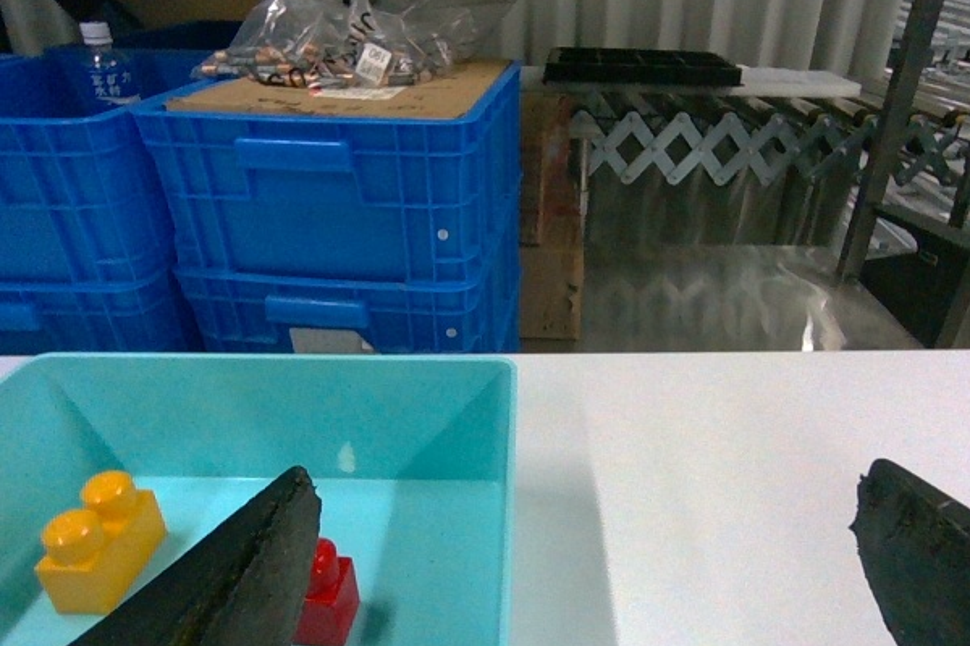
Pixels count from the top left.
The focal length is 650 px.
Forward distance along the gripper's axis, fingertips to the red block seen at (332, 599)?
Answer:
roughly 13.8 centimeters
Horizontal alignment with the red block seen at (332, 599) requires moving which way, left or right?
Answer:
left
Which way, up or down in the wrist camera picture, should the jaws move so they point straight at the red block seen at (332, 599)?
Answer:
down
